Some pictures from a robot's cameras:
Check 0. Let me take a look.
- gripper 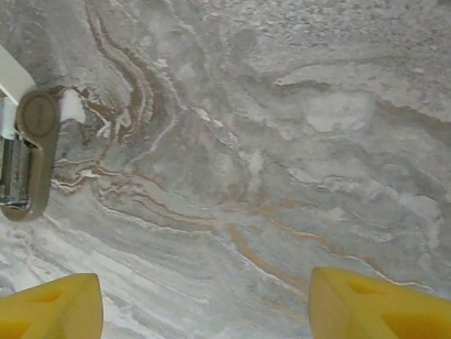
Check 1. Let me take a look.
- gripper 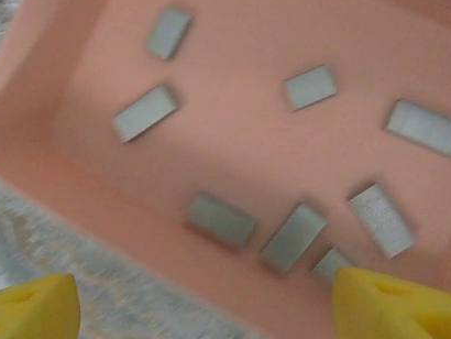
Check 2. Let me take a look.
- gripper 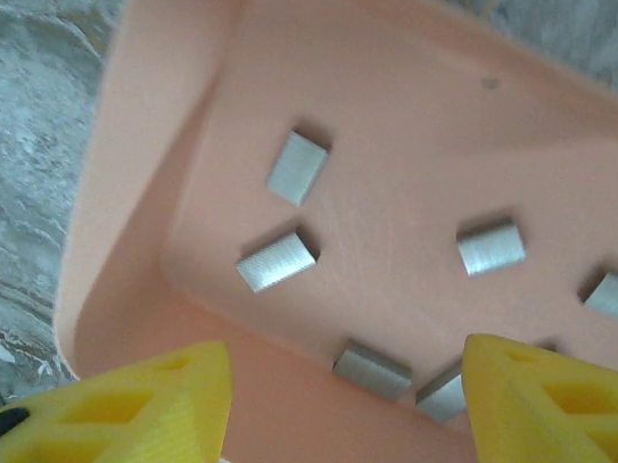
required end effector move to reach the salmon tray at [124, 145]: 54 millimetres to the left, 36 millimetres up, 34 millimetres forward
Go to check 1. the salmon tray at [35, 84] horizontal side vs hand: Left
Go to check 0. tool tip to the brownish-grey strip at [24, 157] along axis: 114 millimetres
